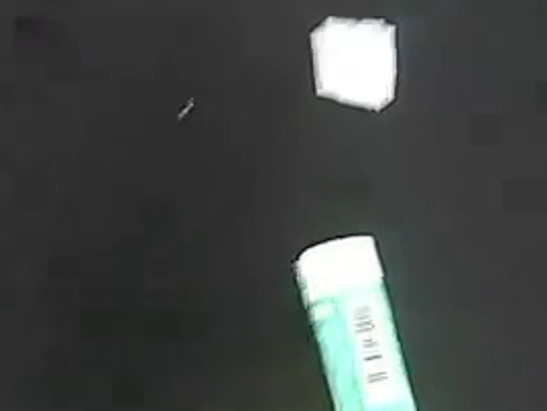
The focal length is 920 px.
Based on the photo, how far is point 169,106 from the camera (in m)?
0.261

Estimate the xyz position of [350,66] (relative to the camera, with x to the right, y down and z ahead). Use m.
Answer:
(0.023, -0.042, 0.289)

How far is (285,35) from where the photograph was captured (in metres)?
0.282

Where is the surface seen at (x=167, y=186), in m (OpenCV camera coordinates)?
(-0.029, -0.005, 0.255)

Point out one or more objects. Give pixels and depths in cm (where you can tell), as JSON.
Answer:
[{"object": "glue stick", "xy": [369, 393]}, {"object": "eraser", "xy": [352, 62], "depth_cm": 28.9}]

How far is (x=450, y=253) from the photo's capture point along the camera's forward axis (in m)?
0.288

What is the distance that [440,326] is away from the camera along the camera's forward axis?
0.280 metres

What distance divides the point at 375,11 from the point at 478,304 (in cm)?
9.4

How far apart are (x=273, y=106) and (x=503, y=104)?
79mm

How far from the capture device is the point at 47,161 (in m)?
0.243

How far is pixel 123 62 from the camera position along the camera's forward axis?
0.258 meters

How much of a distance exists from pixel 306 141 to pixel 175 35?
49 millimetres

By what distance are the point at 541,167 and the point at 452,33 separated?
0.051 metres

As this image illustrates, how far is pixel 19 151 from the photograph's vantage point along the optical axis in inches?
9.45

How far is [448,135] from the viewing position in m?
0.297
